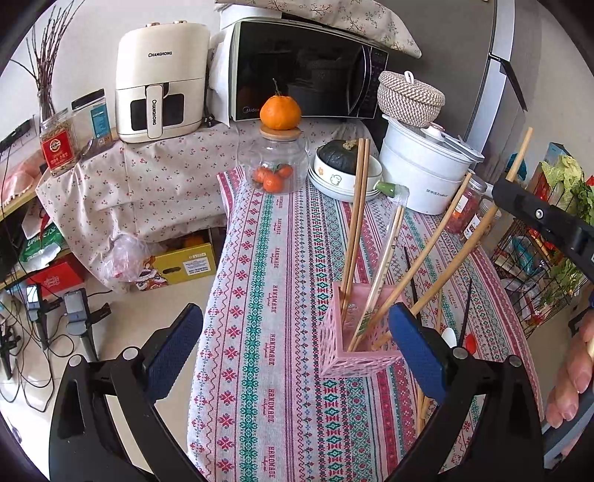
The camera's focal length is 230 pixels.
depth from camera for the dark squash 43 cm
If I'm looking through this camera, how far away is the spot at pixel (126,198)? 42 cm
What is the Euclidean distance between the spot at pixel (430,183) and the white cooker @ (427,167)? 4 cm
